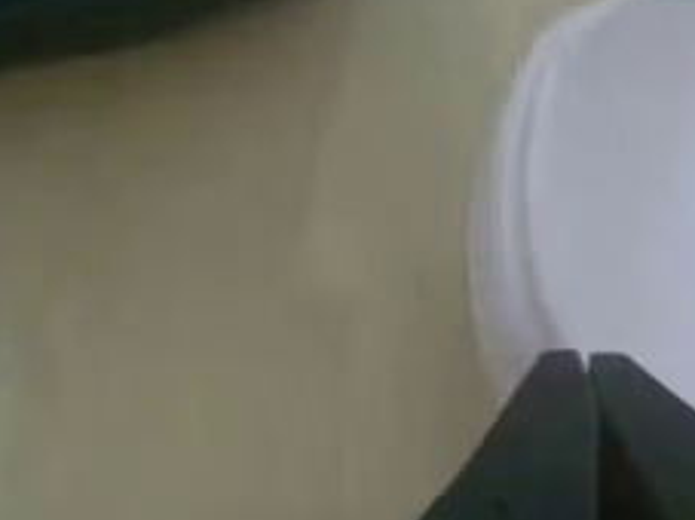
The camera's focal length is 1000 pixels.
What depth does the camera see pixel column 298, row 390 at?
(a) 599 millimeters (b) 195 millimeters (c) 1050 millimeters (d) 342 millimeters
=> b
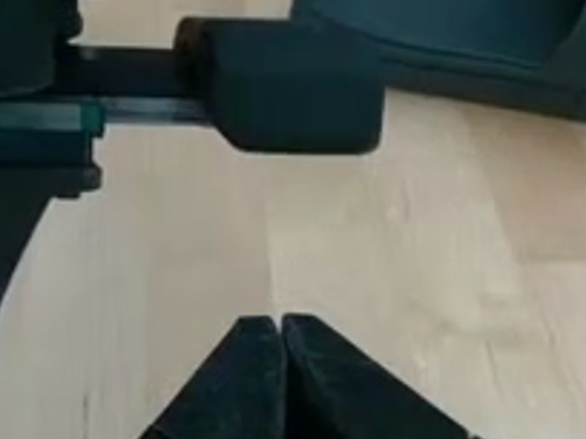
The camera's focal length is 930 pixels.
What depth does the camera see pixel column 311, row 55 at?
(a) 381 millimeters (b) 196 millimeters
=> b
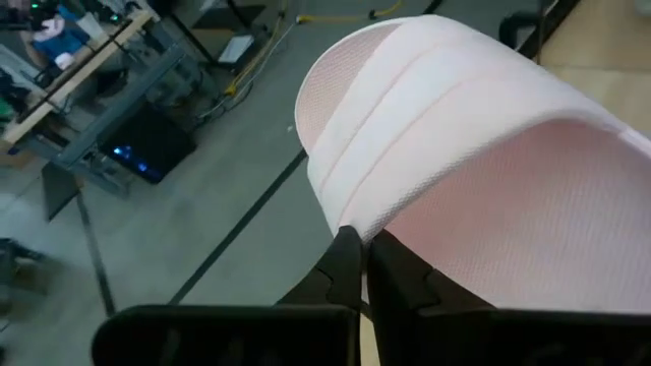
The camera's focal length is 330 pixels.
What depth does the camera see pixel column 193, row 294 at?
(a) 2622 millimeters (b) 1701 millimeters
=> b
